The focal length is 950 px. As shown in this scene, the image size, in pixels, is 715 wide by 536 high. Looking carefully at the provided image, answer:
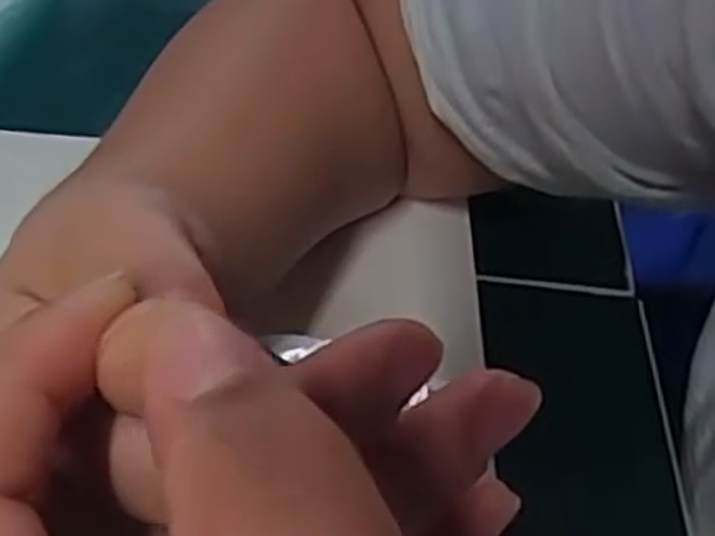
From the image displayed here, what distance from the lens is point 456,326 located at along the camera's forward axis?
33.5 centimetres

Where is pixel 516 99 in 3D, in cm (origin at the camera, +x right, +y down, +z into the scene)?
(4.5, -4.9, 28.5)

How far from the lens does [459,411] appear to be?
0.144m

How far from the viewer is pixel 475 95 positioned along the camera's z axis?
0.291 meters

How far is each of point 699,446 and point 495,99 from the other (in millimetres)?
113

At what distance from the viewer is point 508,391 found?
0.480 feet

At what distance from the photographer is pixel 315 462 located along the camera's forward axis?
9.8cm

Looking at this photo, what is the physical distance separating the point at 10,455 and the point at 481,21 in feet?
0.698

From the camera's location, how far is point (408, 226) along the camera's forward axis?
1.148 ft

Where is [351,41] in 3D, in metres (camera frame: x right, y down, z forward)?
(-0.003, -0.073, 0.309)

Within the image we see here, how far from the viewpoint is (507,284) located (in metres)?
0.339

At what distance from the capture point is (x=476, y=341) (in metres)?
0.335

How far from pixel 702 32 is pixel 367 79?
0.105m

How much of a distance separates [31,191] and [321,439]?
11.15 inches

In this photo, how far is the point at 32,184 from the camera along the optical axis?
35.6 centimetres

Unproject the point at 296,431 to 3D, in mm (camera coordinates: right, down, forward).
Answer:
(-7, 17, 100)
